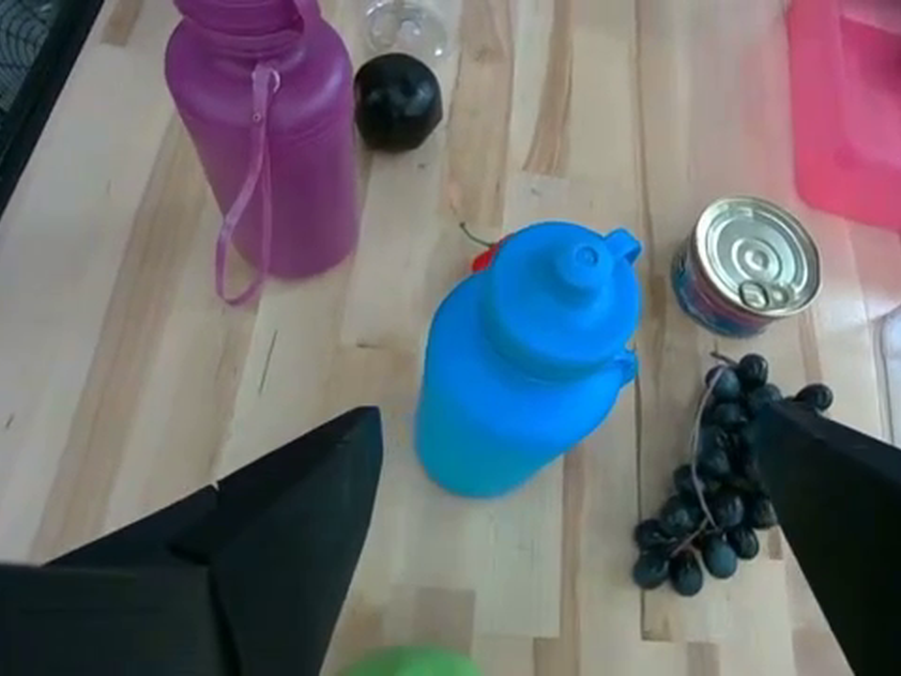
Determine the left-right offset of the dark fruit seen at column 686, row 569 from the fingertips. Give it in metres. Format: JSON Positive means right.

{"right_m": 0.072}

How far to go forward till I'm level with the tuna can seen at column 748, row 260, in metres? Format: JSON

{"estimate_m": 0.274}

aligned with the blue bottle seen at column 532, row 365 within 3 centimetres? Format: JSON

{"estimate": true}

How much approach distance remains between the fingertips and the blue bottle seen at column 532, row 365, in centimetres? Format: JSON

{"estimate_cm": 6.9}

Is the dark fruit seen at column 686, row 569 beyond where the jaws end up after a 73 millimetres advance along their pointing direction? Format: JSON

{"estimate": true}

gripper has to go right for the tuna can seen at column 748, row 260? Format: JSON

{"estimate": true}

